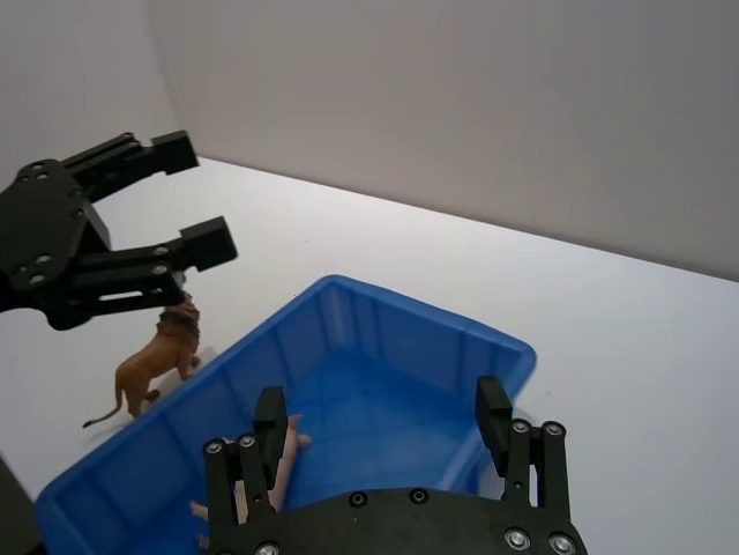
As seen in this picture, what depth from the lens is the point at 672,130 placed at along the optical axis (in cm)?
39.5

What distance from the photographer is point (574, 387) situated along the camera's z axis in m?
0.345

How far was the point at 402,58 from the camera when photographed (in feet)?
1.713

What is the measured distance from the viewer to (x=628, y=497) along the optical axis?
0.274 m

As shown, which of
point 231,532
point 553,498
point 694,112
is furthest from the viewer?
point 694,112

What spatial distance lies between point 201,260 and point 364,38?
45.1 cm

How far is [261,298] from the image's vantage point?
0.488 metres

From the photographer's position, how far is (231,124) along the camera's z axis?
78.6 centimetres

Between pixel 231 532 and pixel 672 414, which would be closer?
pixel 231 532

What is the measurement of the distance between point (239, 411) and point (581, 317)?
301 millimetres

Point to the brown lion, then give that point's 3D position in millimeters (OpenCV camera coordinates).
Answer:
(163, 357), at (-159, 62, 353)

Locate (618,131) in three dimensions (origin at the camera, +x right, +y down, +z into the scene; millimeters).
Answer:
(235, -138, 423)

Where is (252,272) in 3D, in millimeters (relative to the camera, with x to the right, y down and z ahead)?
(-135, -7, 533)

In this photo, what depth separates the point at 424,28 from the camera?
488 mm

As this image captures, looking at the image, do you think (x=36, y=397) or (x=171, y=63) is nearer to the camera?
(x=36, y=397)

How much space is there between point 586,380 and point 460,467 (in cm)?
17.5

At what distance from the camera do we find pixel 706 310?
39.4 centimetres

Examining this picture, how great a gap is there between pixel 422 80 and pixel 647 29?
226mm
